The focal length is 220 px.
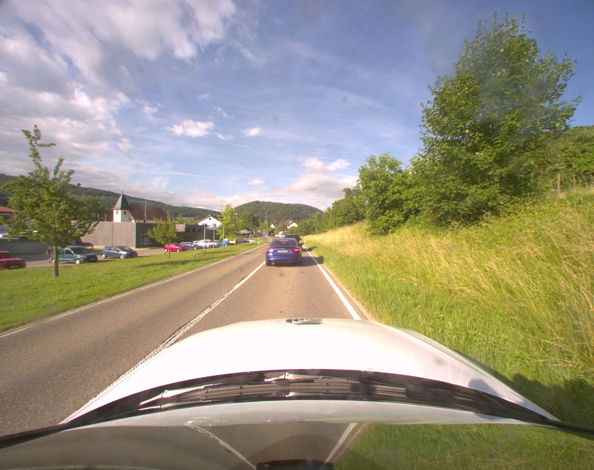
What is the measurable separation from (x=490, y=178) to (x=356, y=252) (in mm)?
6301

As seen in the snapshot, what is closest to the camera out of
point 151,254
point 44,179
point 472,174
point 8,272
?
point 472,174

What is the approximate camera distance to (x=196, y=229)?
62.7m

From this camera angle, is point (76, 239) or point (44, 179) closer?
point (44, 179)

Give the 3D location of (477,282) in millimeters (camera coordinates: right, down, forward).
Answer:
(3550, 971, 4474)

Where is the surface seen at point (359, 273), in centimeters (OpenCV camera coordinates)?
(192, 128, 731)

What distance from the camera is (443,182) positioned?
10.2 meters

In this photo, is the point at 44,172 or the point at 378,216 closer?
the point at 44,172

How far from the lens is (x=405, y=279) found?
21.8 ft

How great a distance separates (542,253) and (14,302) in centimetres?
1393

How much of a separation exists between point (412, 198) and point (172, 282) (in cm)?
1359

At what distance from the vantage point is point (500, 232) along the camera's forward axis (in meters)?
7.08

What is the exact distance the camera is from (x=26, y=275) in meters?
12.8

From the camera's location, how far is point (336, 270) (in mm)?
8813

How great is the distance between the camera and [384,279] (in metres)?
6.27

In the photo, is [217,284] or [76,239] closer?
[217,284]

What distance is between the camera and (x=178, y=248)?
37.0 metres

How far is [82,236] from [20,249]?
30791 mm

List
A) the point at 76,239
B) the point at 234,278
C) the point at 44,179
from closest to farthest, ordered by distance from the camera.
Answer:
1. the point at 234,278
2. the point at 44,179
3. the point at 76,239

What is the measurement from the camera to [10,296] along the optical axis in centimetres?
700

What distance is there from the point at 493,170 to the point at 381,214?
29.3 ft

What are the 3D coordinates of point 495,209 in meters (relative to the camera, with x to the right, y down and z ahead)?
(7.52, -0.92, 8.59)

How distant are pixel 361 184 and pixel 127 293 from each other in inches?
592
